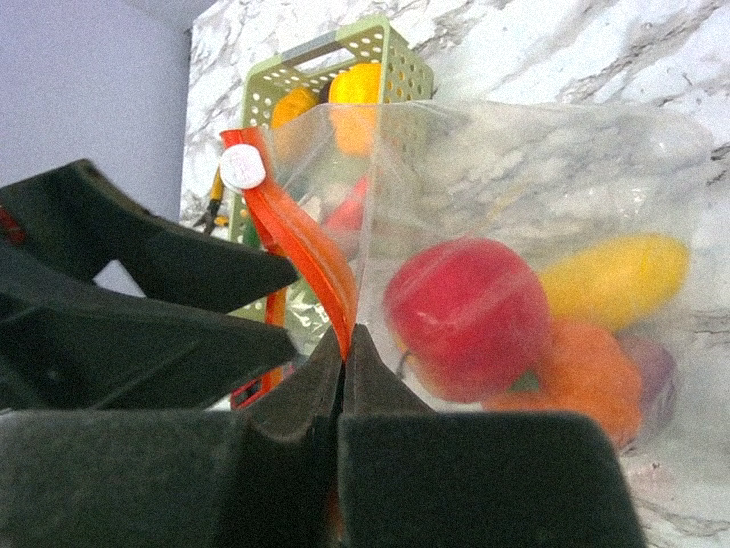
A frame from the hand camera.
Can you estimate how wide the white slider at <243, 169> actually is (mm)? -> 14
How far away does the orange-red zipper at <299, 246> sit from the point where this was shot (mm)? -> 130
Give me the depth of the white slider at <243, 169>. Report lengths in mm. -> 142
